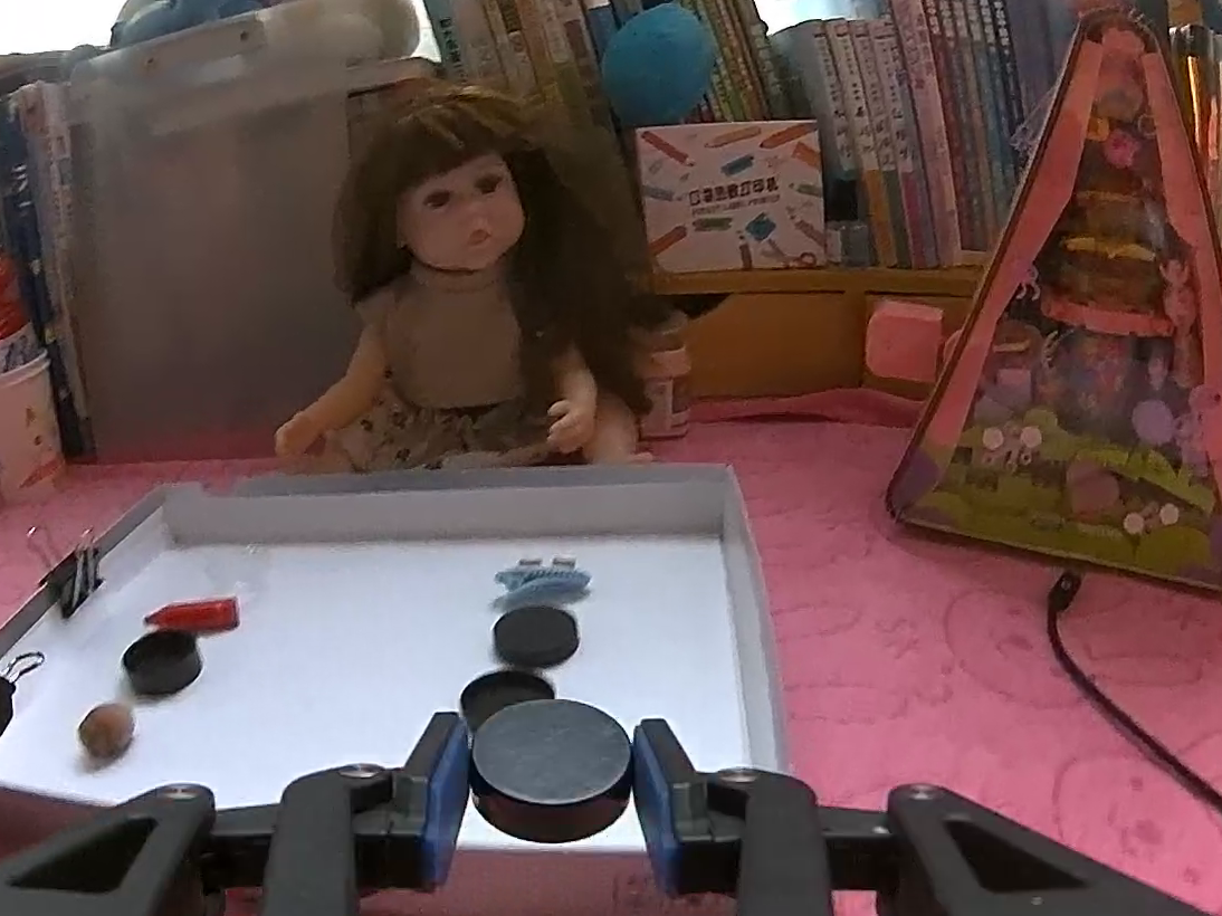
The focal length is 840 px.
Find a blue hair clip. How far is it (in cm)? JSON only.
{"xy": [542, 581], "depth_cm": 34.7}
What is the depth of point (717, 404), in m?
0.524
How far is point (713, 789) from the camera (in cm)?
10.4
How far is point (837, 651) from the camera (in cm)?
30.3
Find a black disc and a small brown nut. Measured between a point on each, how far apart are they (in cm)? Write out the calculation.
Black disc: at (536, 635), depth ≈ 31.6 cm
Small brown nut: at (106, 730), depth ≈ 26.9 cm
Difference across the image ≈ 16.0 cm
Depth difference = 31.6 − 26.9 = 4.7 cm
Straight-line distance = √(difference across the image² + depth difference²) = √(16.0² + 4.7²) = 16.7 cm
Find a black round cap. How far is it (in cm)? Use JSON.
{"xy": [553, 769], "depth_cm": 13.3}
